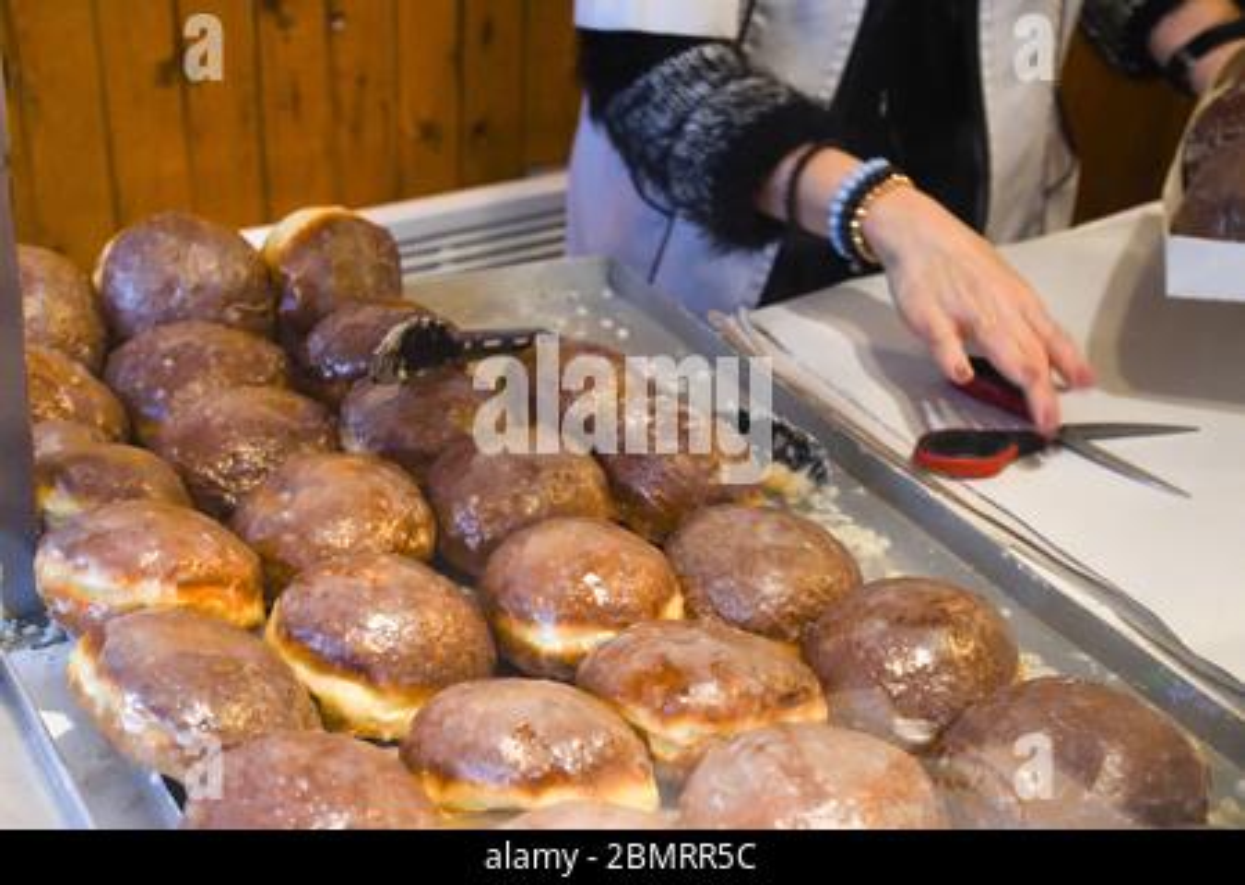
Work out how long the beaded bracelet at <859, 211> is. No need to be exact. Write numbers in words.
Six centimetres.
Work out how far the serving tongs at <441, 347> is from the camera's viewpoint. No need to be exact. Write numbers in words.
One hundred thirty-three centimetres.
Please report the distance between the lens and the red handled scissors at <1030, 443>. No need to be exact. Write numbers in words.
One hundred thirty-nine centimetres.
